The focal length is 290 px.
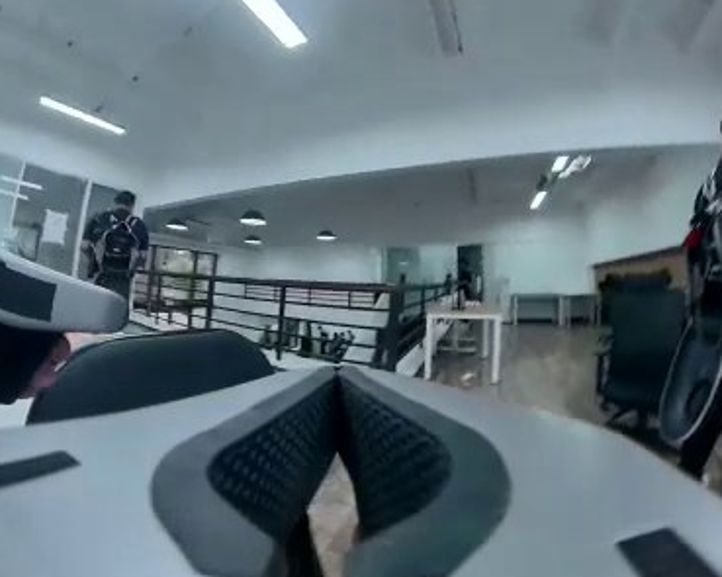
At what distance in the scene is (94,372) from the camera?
286 millimetres

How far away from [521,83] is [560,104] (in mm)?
445

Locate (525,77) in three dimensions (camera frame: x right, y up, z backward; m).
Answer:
(1.710, 2.006, -2.283)

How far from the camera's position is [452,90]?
2.574 meters

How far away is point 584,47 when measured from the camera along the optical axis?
1993mm

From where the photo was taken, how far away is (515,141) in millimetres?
2407

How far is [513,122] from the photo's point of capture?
7.845 feet

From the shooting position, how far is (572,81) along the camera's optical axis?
211.1 cm

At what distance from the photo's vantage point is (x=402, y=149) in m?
2.838

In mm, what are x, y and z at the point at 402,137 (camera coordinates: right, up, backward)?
(460, 1566, -2831)

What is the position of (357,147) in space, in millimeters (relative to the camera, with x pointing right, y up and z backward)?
(-26, 1565, -3042)

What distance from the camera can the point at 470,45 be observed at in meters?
2.435

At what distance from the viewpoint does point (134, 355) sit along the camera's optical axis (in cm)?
34.3

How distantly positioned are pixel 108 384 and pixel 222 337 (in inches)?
8.57
